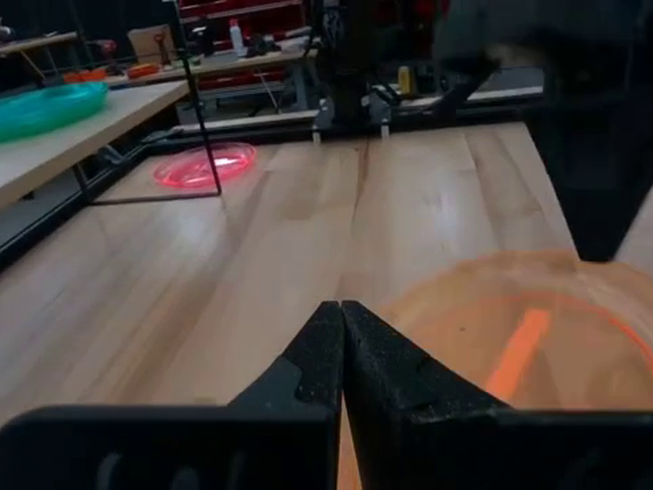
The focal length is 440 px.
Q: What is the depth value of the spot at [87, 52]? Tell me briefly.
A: 329.5cm from the camera.
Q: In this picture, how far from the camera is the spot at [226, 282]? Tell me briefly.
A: The depth is 39.7cm.
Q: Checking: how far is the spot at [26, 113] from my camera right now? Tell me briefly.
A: 37.3cm or so.
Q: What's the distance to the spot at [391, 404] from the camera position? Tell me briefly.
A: 6.5cm, roughly.
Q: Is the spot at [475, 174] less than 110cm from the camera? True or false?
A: true
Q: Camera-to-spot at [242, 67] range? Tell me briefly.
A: It's about 260.2cm away.
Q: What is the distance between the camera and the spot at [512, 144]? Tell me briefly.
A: 59.8cm from the camera.
